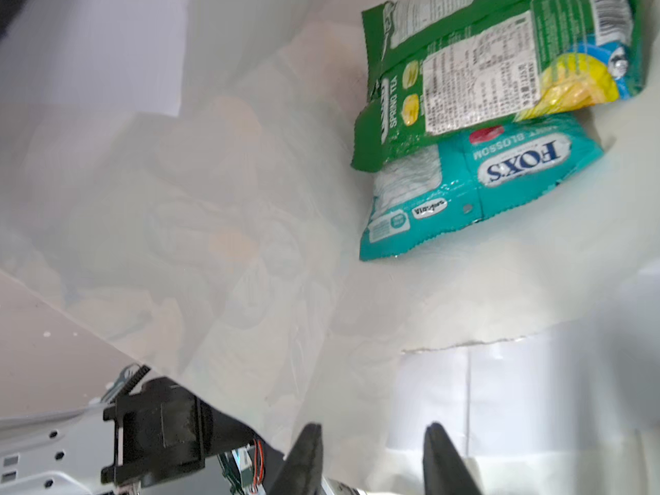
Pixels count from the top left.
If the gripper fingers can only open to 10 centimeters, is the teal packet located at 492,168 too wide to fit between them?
no
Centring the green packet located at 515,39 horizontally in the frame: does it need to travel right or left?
left
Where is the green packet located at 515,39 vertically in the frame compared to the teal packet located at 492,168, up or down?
up
